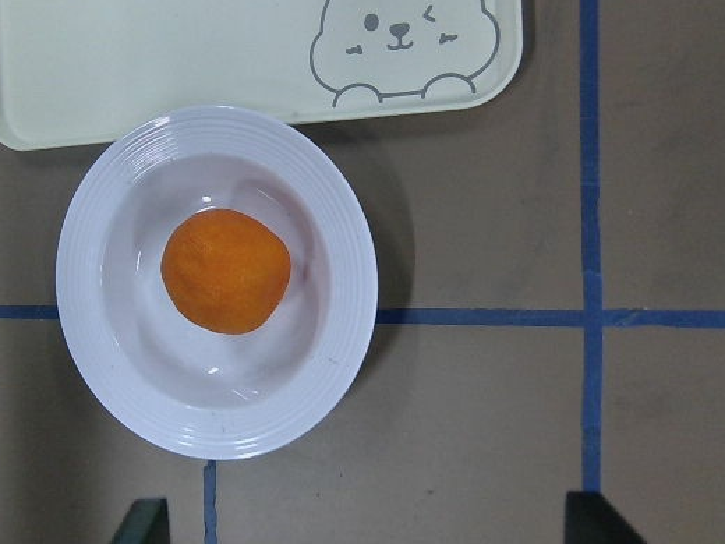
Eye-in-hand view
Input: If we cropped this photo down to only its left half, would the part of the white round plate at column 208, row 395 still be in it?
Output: Yes.
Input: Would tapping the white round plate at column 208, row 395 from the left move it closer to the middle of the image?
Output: Yes.
